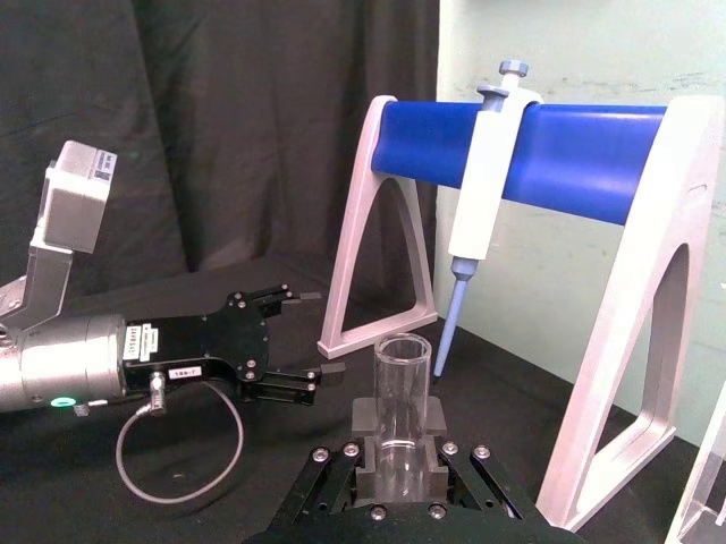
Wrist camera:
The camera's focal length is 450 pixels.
In the comparison between the spot at [202, 93] and the spot at [668, 108], the closer to the camera is the spot at [668, 108].
In the real scene, the spot at [103, 391] and the spot at [244, 477] are separated by 13.1 cm, point to point.
The range from the camera to the spot at [359, 368] is 49.5 cm.
The spot at [500, 90] is at a depth of 29.2 cm.
The spot at [103, 391] sits 29.2 cm from the camera.
The spot at [244, 477] sits 35.5 cm from the camera.
